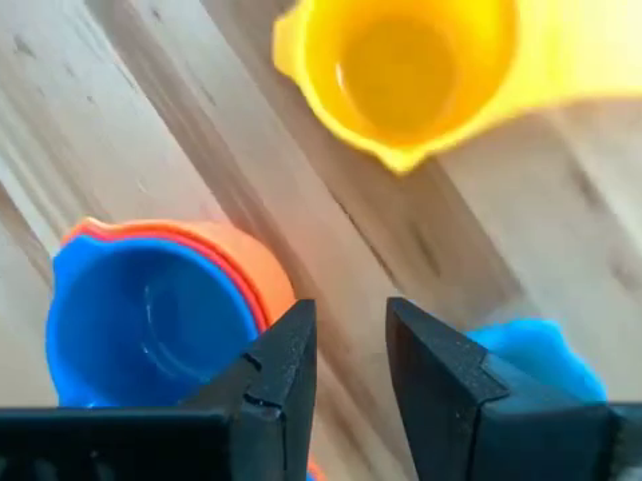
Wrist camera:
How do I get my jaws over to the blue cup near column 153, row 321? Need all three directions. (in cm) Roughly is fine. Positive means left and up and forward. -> 8, -4, 6
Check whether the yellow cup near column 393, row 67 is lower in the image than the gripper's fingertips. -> no
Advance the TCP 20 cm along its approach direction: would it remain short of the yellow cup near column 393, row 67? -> no
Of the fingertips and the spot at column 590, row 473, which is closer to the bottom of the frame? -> the spot at column 590, row 473
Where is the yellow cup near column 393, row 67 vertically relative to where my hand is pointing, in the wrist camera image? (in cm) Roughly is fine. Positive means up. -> 6
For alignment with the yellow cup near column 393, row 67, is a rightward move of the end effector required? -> yes
